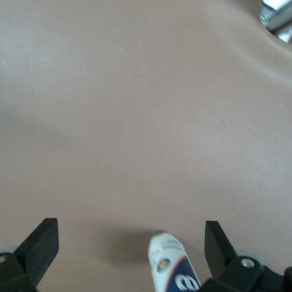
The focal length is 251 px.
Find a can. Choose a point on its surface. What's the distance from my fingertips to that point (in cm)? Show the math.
Where the fingertips would meet: pixel (132, 234), depth ≈ 16.4 cm
Can: pixel (172, 264), depth ≈ 41.3 cm
Ahead = object depth - fingertip depth = 41.3 - 16.4 = 24.9 cm
Right of the fingertips ≈ 5.2 cm
Down from the fingertips ≈ 14.5 cm
Distance = √(ahead² + right² + down²) = √(24.9² + 5.2² + 14.5²) = 29.3 cm
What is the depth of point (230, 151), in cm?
53.3
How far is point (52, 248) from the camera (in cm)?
14.4
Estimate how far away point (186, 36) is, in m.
0.51
